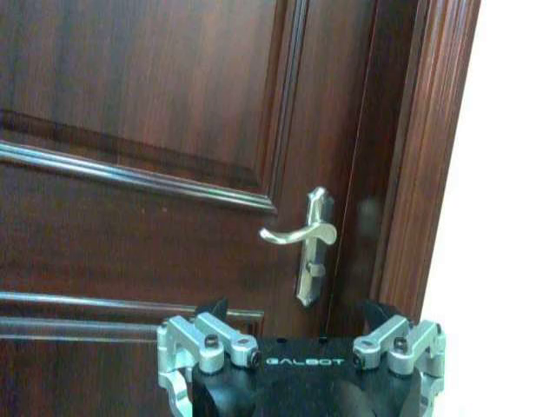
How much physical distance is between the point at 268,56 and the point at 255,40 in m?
0.023

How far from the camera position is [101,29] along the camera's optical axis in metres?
0.332

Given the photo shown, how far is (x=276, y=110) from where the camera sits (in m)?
0.404

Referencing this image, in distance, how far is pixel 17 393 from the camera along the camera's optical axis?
1.160 feet

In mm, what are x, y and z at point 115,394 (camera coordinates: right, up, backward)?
(-230, -190, -387)

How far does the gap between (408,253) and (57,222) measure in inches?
17.32

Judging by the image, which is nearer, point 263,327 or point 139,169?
point 139,169

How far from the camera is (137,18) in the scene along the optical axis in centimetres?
34.1

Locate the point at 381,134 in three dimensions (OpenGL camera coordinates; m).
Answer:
(0.138, 0.081, -0.389)

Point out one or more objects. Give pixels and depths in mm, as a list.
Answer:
- silver lever handle (303, 235): 390 mm

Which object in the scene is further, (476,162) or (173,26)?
(476,162)

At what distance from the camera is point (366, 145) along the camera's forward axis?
41.3 cm

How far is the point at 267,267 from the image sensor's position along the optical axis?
426 mm

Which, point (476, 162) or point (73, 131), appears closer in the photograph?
point (73, 131)

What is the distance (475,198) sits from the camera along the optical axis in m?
0.411

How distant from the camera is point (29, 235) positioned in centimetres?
33.6

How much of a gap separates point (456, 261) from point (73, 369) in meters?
0.548

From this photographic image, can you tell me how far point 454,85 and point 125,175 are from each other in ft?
1.395
